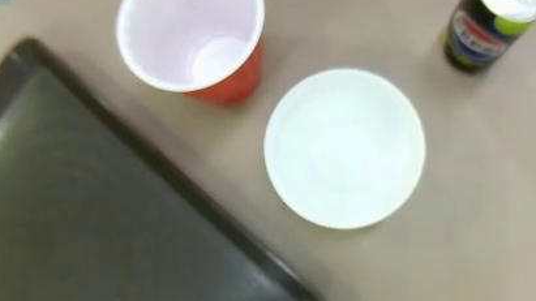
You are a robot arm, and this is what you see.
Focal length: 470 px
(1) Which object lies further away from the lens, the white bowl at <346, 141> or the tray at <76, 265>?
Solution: tray
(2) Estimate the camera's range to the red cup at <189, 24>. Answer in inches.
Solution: 14.2
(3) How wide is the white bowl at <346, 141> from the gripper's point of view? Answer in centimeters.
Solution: 11.2
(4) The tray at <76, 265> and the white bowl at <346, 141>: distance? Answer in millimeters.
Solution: 251
